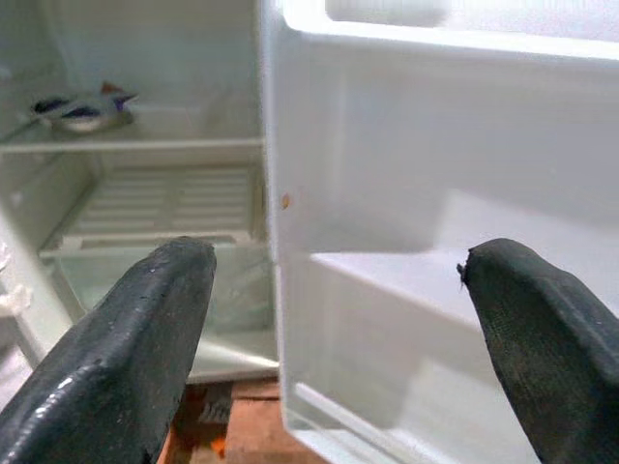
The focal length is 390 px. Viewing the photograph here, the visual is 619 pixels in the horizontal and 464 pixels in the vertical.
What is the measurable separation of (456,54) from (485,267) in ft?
0.612

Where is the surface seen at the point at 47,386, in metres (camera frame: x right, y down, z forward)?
(-0.036, 0.022, 0.054)

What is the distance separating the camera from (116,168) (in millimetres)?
828

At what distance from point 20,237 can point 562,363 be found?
0.687 meters

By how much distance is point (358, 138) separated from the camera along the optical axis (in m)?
0.320

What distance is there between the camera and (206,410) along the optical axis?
866 millimetres

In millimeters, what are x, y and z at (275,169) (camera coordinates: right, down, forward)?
(-30, -52, 349)

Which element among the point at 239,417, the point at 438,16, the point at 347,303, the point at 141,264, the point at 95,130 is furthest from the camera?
the point at 239,417

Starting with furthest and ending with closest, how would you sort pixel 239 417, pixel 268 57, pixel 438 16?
pixel 239 417, pixel 268 57, pixel 438 16

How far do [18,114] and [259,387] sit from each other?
1.944 ft

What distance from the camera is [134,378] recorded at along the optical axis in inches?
2.38

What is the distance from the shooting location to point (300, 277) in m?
0.410

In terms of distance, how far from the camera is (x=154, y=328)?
0.065 meters

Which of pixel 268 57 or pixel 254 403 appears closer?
pixel 268 57

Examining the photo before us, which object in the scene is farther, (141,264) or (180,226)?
(180,226)

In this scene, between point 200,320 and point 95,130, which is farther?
point 95,130

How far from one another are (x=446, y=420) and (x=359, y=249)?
0.712 feet

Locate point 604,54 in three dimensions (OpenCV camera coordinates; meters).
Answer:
(0.145, -0.085, 0.190)

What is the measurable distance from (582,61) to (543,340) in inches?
7.50

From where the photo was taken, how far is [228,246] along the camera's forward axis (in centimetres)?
63.3

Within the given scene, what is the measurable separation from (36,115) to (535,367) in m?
0.678

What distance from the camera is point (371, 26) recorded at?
0.252 metres

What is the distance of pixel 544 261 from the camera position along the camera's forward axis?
3.16 inches
